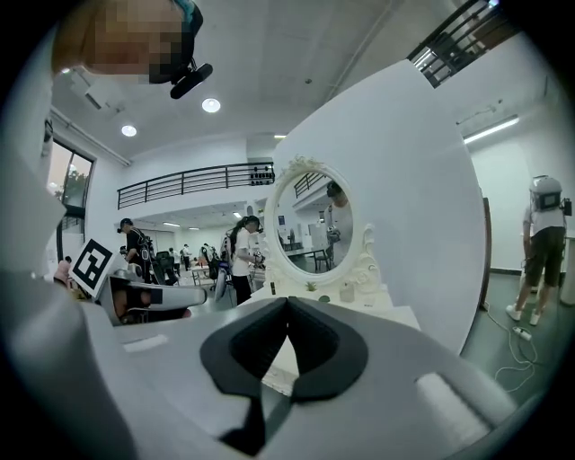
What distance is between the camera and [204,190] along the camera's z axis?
12.690 feet

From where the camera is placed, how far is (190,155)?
390.8 centimetres

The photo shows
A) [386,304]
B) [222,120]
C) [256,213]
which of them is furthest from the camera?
[222,120]

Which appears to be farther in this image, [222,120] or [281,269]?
[222,120]

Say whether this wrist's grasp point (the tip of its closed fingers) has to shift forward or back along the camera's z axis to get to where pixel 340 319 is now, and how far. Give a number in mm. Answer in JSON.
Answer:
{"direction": "back", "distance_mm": 39}

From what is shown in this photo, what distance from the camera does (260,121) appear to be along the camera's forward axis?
14.174ft

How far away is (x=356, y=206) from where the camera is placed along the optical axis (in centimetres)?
57.8

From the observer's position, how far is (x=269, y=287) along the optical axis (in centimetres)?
78.8

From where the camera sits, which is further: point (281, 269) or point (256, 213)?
point (256, 213)

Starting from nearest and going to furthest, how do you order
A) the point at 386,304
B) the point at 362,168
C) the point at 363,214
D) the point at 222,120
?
the point at 386,304 → the point at 363,214 → the point at 362,168 → the point at 222,120

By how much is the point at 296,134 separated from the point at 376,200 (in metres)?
1.79

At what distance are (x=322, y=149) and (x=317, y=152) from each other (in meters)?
0.11

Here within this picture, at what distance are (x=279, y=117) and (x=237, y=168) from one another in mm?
2649

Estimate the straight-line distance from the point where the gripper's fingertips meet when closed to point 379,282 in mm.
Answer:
638

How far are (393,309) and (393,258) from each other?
0.30 metres

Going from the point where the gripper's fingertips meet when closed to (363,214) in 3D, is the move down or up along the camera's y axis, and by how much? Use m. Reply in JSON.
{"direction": "up", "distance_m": 0.121}

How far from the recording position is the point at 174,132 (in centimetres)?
342.7

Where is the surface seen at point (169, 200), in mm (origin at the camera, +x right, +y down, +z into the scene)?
(-3815, -906, 3536)

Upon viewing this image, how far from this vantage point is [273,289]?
740mm

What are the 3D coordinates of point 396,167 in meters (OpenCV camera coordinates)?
(0.615, -0.345, 0.606)

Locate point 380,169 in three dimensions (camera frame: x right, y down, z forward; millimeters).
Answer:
(578, -370, 709)

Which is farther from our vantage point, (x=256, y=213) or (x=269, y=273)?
(x=256, y=213)

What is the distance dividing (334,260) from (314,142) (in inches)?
54.51

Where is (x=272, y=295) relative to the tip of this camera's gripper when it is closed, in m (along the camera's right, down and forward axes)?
(-0.078, 0.329, 0.627)

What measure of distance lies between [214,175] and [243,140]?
1.83 metres

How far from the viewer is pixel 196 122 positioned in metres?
3.50

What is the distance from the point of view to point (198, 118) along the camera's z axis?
338.6cm
